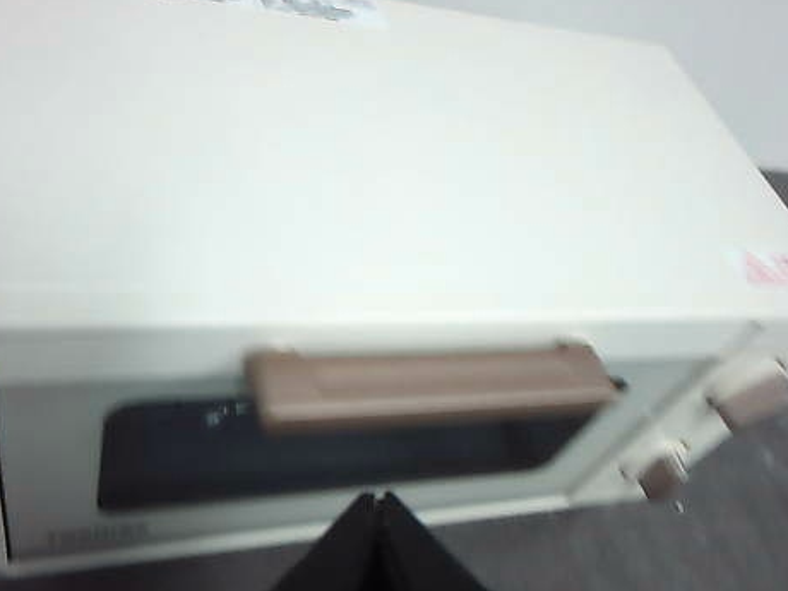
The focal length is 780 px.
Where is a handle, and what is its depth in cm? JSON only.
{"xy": [307, 394], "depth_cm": 24.1}
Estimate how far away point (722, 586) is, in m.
0.489
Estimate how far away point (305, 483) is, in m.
0.355
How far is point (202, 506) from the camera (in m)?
0.342
